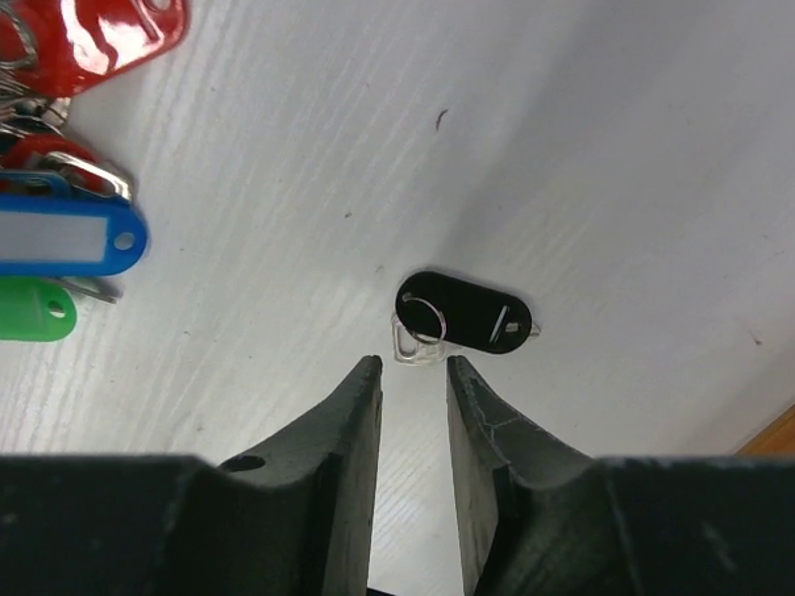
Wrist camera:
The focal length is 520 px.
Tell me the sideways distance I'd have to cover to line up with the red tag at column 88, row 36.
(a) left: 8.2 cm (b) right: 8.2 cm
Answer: (a)
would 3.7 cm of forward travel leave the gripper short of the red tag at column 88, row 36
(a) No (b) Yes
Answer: (b)
